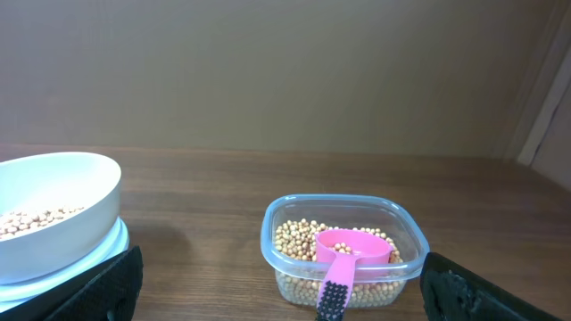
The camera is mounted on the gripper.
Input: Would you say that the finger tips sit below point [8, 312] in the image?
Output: no
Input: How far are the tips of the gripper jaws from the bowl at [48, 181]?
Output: 38.0 centimetres
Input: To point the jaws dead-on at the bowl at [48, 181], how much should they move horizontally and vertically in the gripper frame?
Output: left: 28.5 centimetres, down: 9.6 centimetres
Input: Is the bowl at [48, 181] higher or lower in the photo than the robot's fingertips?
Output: higher
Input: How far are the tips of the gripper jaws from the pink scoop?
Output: 14.4 centimetres
